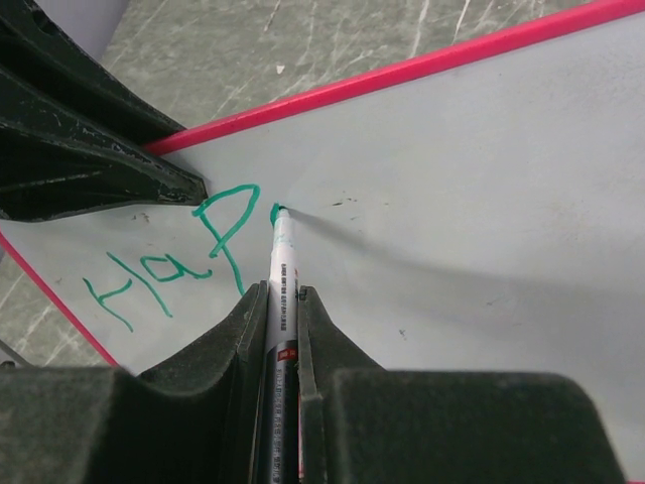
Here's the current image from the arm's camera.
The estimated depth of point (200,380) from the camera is 7.1 cm.
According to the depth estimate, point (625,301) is 18.8 cm from the camera.
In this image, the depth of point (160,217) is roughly 20.3 cm.
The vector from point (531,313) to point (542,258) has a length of 3.1 cm.
